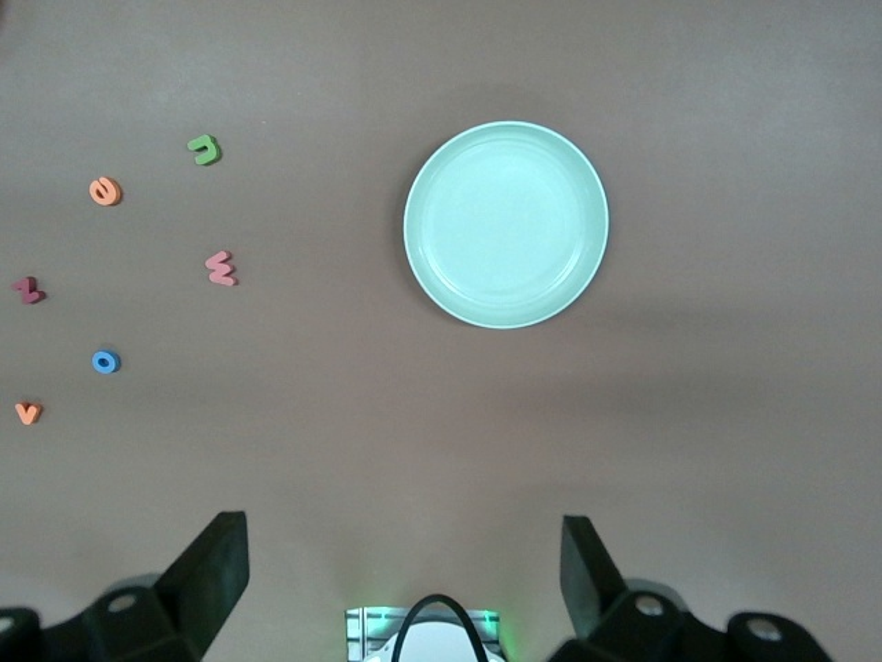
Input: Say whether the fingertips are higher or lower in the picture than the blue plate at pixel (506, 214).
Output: In the picture, the fingertips appear lower than the blue plate at pixel (506, 214).
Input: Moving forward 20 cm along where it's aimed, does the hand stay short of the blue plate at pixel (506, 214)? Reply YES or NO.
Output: YES
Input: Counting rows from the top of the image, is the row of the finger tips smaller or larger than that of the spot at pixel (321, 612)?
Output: The row number is smaller for the finger tips.
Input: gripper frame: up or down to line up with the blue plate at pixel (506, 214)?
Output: Move the gripper up.
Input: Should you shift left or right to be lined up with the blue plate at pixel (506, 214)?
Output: Hmm, right.
